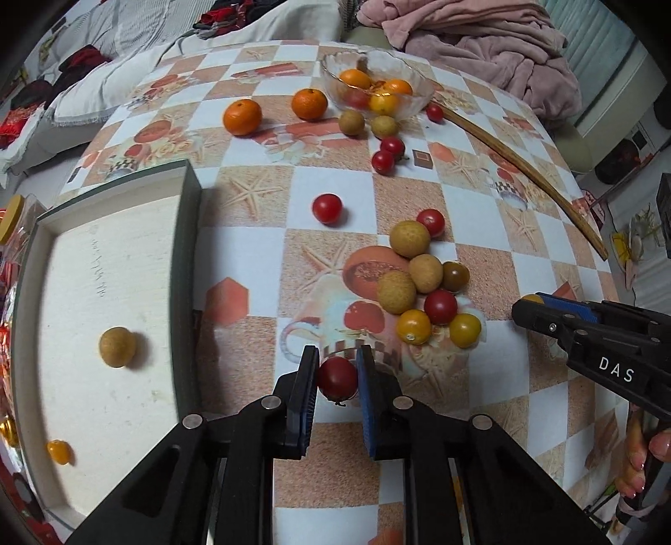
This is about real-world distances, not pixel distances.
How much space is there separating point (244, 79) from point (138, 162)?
0.179 meters

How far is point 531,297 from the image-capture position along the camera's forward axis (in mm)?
147

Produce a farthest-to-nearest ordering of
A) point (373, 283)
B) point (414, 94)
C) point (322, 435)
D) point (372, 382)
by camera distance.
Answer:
point (414, 94) > point (373, 283) > point (322, 435) > point (372, 382)

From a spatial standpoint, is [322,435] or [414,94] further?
[414,94]

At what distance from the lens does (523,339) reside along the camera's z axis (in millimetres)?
171

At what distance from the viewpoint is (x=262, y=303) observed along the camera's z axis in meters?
0.157

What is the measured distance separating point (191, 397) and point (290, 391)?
7.7 centimetres

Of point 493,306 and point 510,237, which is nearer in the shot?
point 493,306

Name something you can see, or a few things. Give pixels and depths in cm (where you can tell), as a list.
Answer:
- checked tablecloth (252, 252): 16.8 cm
- white tray (76, 294)
- red cherry tomato (336, 377): 10.8 cm

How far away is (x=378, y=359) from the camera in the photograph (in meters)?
0.155

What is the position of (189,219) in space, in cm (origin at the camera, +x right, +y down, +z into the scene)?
(-10.3, -4.7, 15.3)

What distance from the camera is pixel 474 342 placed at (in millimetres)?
153

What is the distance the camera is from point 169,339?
109 millimetres

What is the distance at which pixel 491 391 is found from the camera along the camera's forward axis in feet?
0.508

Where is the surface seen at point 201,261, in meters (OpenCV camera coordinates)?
(-0.095, -0.017, 0.161)

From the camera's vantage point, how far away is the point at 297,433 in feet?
0.228

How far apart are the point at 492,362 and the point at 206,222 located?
9.34 inches
